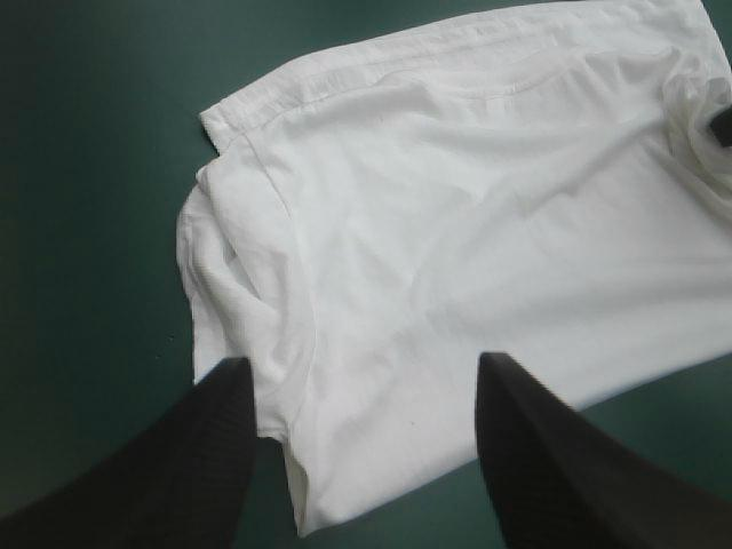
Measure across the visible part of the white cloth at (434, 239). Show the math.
Real size ≈ 41.8 cm
Edges: (194, 346), (709, 118)
Size in the image = √((709 − 194)² + (346 − 118)²) = 563 px
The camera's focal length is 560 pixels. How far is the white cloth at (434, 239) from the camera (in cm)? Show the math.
Depth = focal length × real size / size in the image = 560 × 41.8 / 563 = 41.6 cm
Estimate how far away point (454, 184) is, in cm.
40.6
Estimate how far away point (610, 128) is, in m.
0.440
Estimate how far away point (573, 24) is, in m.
0.471
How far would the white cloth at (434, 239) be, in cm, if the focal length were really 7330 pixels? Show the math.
Depth = focal length × real size / size in the image = 7330 × 41.8 / 563 = 544.2 cm
